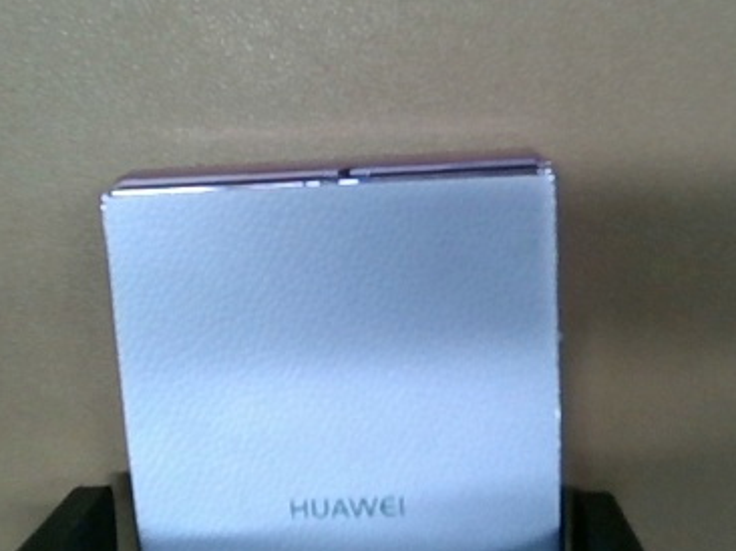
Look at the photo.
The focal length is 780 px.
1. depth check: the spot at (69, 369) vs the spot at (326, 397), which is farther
spot at (69, 369)
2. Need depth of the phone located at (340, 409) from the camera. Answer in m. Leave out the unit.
0.132
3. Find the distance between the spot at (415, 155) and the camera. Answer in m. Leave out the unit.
0.139
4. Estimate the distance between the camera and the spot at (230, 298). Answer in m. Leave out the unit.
0.129
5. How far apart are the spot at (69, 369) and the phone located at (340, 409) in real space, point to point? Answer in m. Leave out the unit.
0.058
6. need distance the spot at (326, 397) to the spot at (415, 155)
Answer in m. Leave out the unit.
0.045
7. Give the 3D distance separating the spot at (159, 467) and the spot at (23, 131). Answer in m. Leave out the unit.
0.067
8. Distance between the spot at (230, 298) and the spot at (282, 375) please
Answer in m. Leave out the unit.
0.015
